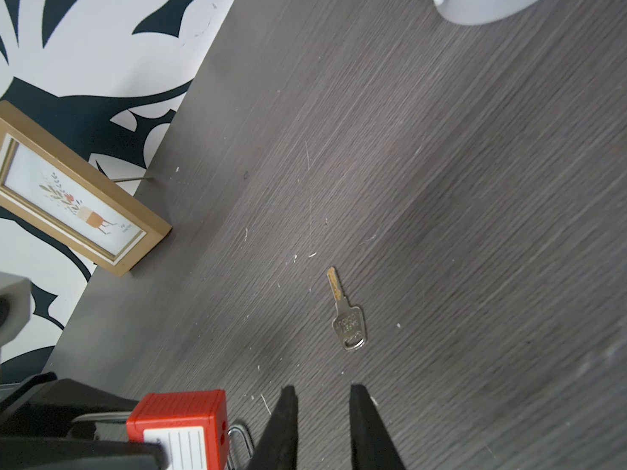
Check whether the distance from the camera to the key near <347, 318> exceeds 70 mm.
yes

How much more distant from the viewpoint is the point at <273, 203> than the point at <520, 24> in mm?
~109 mm

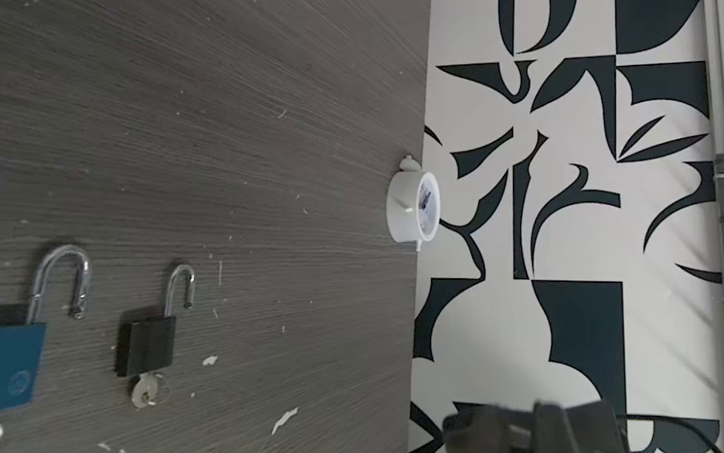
Check whether the distance from the camera to the black padlock near <146, 342> exceeds 580 mm.
no

How much more distant from the viewpoint is the point at <591, 247> than the point at <0, 241> in mm?
~404 mm

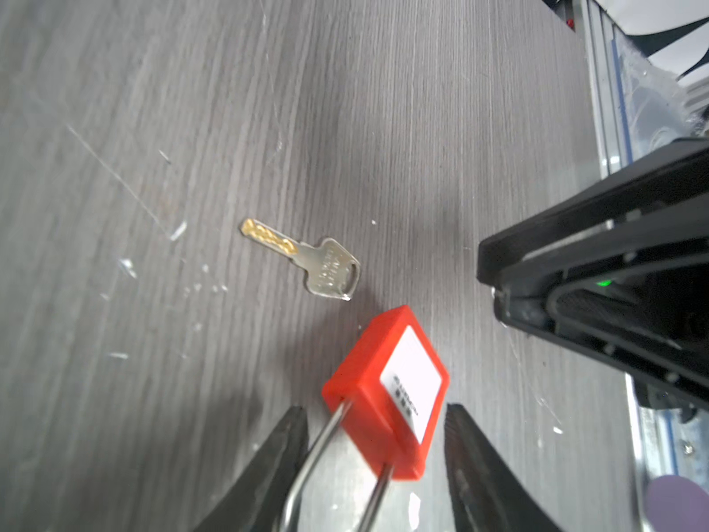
Check whether the distance from the camera to the key near <305, 258> exceeds 60 mm.
yes

How much more distant from the viewpoint is the point at <706, 477> than the point at <105, 343> in mm?
~161 mm

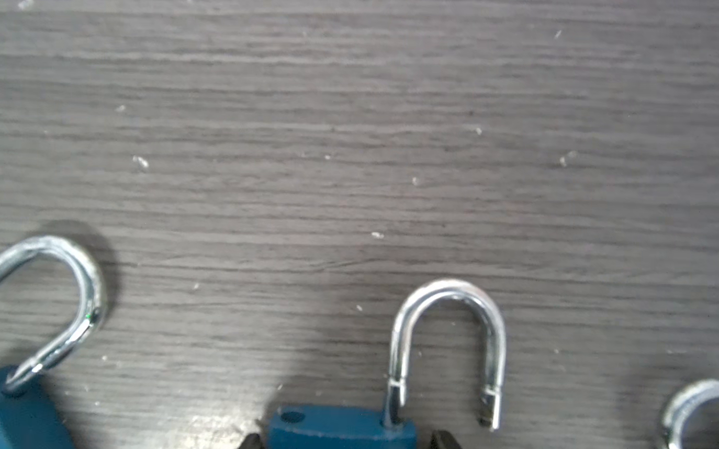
Check whether the distance from the camera to the point at <222, 289> exceeds 41 mm.
yes

